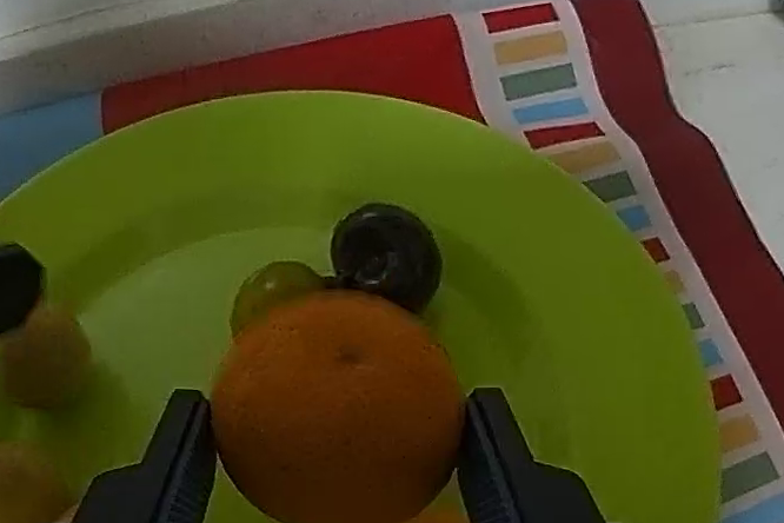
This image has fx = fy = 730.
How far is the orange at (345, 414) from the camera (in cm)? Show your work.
Actual span ≈ 3.9 cm
Edges: (212, 414), (462, 414)
Span in pixels = 462 - 212 = 250 px
Distance from the camera = focal length · actual span / span in pixels = 730 · 3.9 / 250 = 11.4 cm
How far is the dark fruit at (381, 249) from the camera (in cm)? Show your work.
Actual span ≈ 2.8 cm
Edges: (334, 233), (440, 271)
Span in pixels = √((440 - 334)² + (271 - 233)²) = 113 px
Distance from the camera = focal length · actual span / span in pixels = 730 · 2.8 / 113 = 18.1 cm
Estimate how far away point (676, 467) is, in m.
0.144
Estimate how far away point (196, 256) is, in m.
0.213
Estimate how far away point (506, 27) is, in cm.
24.5
